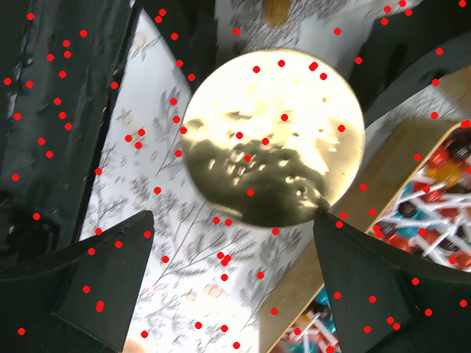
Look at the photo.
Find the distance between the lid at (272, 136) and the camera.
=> 126 mm
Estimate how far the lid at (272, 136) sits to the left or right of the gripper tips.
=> 17 mm to the right
